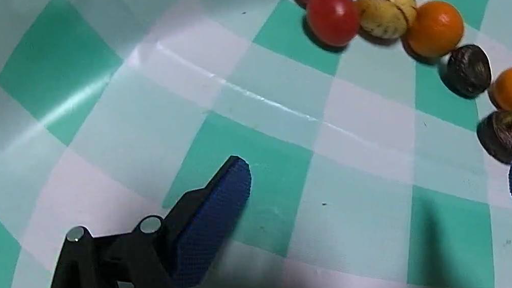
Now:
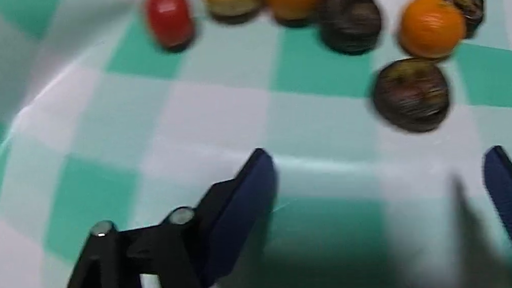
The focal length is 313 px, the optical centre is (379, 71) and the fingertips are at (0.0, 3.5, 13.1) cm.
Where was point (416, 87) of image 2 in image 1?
out of view
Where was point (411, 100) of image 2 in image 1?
out of view
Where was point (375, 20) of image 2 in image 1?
[486, 76]
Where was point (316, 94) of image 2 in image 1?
[445, 121]
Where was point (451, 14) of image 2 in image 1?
out of view
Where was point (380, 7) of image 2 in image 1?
[490, 68]
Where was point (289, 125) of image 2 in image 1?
[430, 141]
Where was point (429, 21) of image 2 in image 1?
out of view
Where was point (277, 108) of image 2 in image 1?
[420, 125]
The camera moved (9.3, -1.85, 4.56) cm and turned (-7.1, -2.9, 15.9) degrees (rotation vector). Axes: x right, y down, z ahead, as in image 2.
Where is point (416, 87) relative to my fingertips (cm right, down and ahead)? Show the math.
In image 1: out of view, so can't triangulate
Estimated depth ~ 15.3 cm
Right of the camera = (x - centre x) * depth / focal length = (416 - 379) * 15.3 / 313 = 1.8 cm
Down from the camera = (y - centre y) * depth / focal length = (87 - 71) * 15.3 / 313 = 0.8 cm
From the fingertips = (right, down, depth) - fingertips = (1.8, 0.8, 15.3) - (0.0, 3.5, 13.1) = (1.8, -2.7, 2.2) cm
Between the fingers? no
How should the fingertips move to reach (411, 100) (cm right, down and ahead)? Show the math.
In image 1: out of view, so can't triangulate
Estimated depth ~ 15.2 cm
Right of the camera = (x - centre x) * depth / focal length = (411 - 379) * 15.2 / 313 = 1.6 cm
Down from the camera = (y - centre y) * depth / focal length = (100 - 71) * 15.2 / 313 = 1.4 cm
From the fingertips = (right, down, depth) - fingertips = (1.6, 1.4, 15.2) - (0.0, 3.5, 13.1) = (1.6, -2.1, 2.1) cm
Between the fingers? no
